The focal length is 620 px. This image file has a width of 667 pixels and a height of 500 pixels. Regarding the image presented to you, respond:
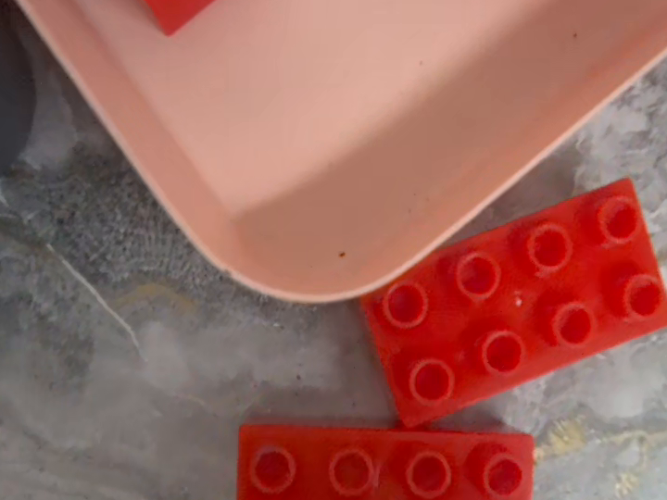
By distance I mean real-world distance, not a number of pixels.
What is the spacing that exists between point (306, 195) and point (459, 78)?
4.5 centimetres

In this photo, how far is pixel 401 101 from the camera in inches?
6.08

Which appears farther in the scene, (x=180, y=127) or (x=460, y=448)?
(x=180, y=127)

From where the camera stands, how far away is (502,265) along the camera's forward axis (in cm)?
13.4

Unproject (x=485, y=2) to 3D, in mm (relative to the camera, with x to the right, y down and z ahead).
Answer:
(36, -53, 158)

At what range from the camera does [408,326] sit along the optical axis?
0.128 meters

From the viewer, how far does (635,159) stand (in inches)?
6.18

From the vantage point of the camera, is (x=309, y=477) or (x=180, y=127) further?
(x=180, y=127)

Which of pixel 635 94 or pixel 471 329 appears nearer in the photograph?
pixel 471 329

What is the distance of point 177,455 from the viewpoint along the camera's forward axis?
0.144 m

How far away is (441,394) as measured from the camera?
0.126 meters

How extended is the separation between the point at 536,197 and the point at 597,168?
1.7cm

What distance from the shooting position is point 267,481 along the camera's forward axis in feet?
0.406

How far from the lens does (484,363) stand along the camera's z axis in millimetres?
127

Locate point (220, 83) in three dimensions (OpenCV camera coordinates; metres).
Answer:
(-0.026, -0.034, 0.153)

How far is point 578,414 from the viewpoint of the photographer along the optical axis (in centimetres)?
14.8

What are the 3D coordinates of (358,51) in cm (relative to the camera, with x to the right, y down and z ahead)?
(0.6, -4.2, 15.5)

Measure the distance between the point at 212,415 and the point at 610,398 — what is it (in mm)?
98

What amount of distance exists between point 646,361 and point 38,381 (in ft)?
0.483

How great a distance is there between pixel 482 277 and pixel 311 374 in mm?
46

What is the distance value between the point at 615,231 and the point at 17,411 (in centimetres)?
14.1
